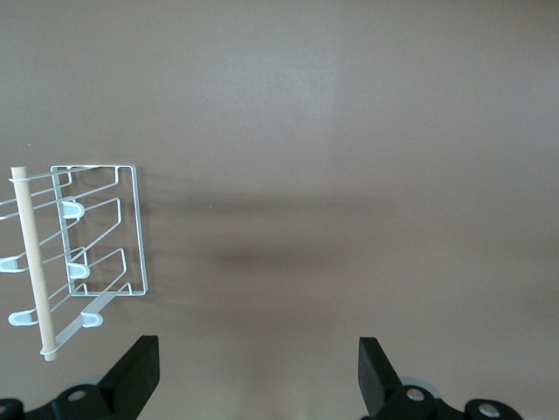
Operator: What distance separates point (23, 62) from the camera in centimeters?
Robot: 51
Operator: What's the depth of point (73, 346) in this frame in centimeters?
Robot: 63
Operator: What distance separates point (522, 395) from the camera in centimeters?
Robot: 66
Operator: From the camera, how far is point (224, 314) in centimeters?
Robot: 61
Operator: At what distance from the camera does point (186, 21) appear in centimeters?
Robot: 50
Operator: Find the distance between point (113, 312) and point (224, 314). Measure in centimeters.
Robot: 20
